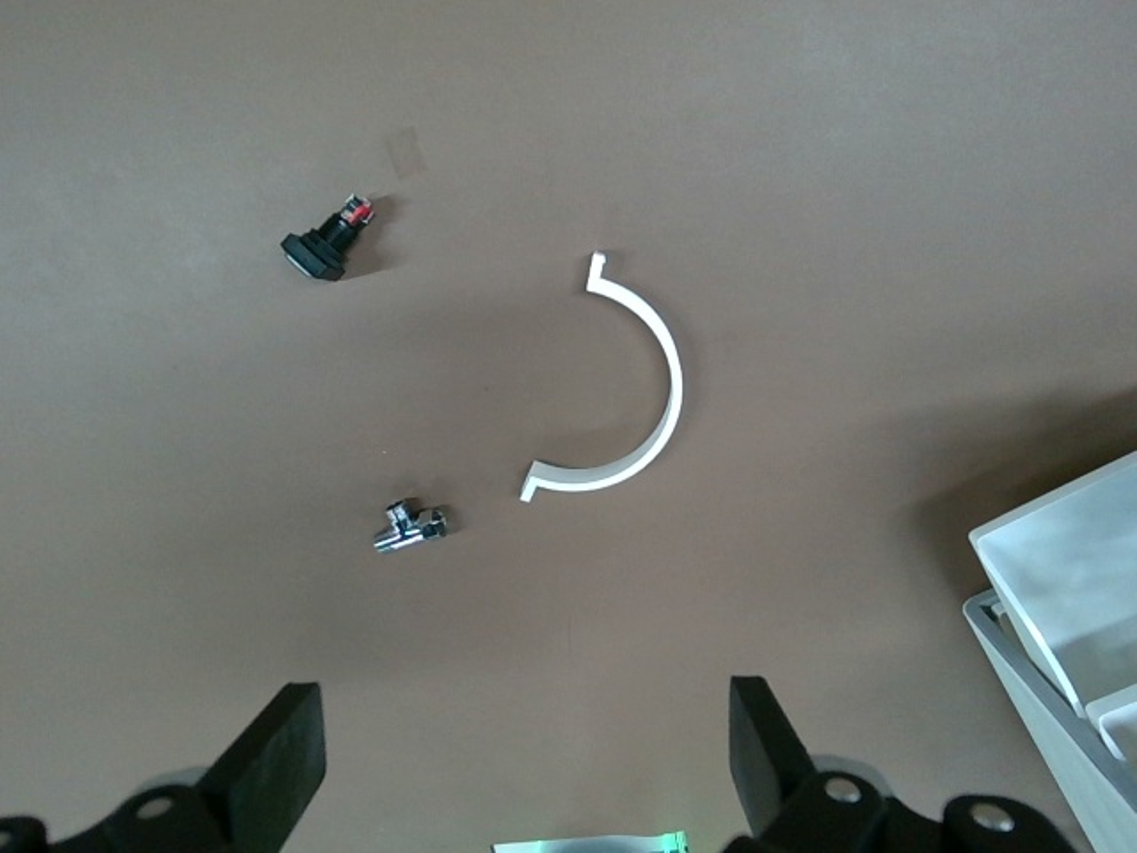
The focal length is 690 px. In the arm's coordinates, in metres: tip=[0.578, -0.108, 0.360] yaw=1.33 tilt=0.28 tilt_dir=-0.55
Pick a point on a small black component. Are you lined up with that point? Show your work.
Small black component: at (317, 253)
Spot straight below the gripper: (601, 346)
Gap right in the picture ≈ -0.190 m
Gap up in the picture ≈ 0.073 m
Picture right, in the arm's axes = (cos(yaw), sin(yaw)) = (cos(1.33), sin(1.33)) = (0.238, 0.971)
Picture up, in the arm's axes = (-sin(yaw), cos(yaw)) = (-0.971, 0.238)
Move = gap right * picture right + gap up * picture up = -0.190 * (0.238, 0.971) + 0.073 * (-0.971, 0.238) = (-0.116, -0.167) m
Goal = tip + move = (0.578, -0.108) + (-0.116, -0.167) = (0.462, -0.275) m
Distance to move = sqrt((-0.116)^2 + (-0.167)^2) = 0.203 m
Lined up (within 0.02 m)? 0.203 >= 0.02, so no
